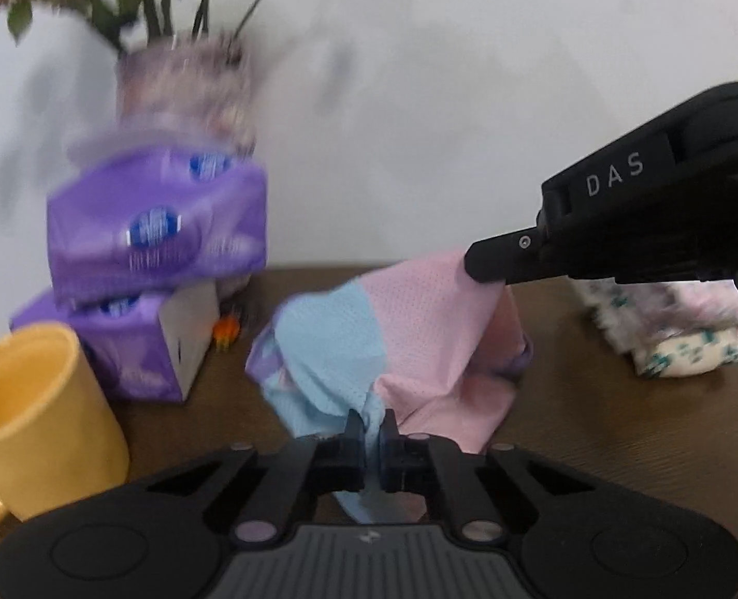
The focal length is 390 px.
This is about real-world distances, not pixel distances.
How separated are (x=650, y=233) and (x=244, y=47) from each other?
339mm

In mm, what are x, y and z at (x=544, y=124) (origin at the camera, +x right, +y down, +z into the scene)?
(211, -215, 396)

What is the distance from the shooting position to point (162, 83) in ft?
0.789

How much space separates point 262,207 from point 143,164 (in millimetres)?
83

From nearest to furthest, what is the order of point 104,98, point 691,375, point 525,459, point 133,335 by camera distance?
point 525,459 → point 133,335 → point 691,375 → point 104,98

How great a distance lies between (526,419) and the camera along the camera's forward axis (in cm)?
21.7

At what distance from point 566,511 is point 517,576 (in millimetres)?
21

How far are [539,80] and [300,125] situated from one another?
11.27 inches

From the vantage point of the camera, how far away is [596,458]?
0.185m

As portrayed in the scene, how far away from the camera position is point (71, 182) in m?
0.167

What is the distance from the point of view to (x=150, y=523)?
0.052 metres

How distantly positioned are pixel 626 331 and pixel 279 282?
0.330m

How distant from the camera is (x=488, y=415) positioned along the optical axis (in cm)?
20.9

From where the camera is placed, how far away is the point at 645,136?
74 mm

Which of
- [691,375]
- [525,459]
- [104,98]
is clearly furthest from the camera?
[104,98]

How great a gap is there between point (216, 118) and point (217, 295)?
15.5 centimetres

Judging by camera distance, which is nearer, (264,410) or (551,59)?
(264,410)

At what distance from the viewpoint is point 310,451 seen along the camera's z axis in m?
0.091

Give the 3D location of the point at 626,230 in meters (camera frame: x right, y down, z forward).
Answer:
(0.076, -0.022, 0.094)

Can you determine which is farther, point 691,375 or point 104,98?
point 104,98

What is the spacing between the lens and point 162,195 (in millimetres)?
192

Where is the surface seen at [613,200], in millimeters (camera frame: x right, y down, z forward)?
(66, -28, 86)

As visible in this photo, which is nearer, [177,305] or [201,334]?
[177,305]
